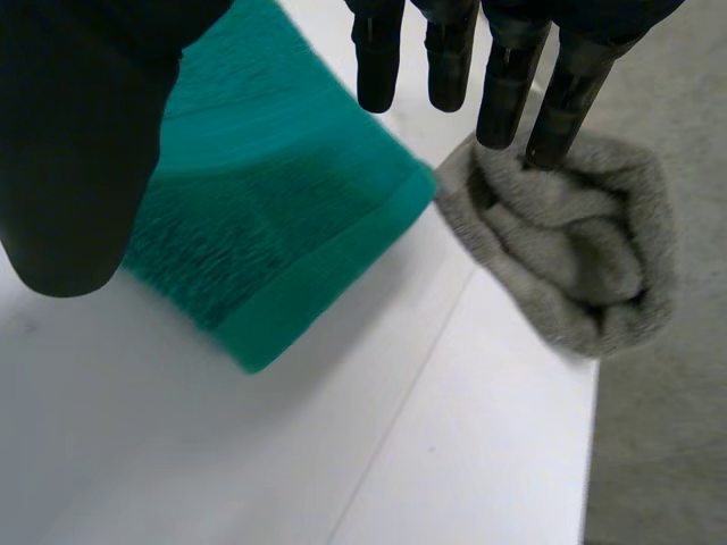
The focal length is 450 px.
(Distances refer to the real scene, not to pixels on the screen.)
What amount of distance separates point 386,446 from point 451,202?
0.508ft

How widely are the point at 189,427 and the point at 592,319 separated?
0.837 feet

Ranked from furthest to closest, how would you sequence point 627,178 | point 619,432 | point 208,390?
1. point 619,432
2. point 627,178
3. point 208,390

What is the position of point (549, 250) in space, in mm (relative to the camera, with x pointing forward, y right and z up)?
(279, 118, 12)

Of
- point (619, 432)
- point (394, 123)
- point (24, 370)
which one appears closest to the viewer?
point (24, 370)

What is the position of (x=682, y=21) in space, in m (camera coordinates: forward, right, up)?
(0.518, 0.376, 0.290)

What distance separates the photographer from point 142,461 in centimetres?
13.5

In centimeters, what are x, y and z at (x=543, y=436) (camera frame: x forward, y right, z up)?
(25.4, 10.5, -9.6)

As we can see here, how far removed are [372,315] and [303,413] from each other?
0.062 meters

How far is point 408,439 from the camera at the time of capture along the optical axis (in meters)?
0.196

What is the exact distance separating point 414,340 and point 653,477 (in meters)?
0.946

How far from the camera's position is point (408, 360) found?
0.712ft

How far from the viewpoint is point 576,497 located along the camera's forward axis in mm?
249

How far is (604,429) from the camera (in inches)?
34.66

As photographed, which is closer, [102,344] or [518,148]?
[102,344]

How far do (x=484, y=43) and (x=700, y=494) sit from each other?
3.039 ft

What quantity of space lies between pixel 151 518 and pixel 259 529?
0.034 m

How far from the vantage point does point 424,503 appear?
186 mm

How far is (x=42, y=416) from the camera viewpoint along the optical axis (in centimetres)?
12.6

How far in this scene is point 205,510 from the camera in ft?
0.453

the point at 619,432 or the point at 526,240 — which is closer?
the point at 526,240

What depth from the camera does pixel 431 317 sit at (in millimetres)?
241

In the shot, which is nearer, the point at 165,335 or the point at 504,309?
the point at 165,335
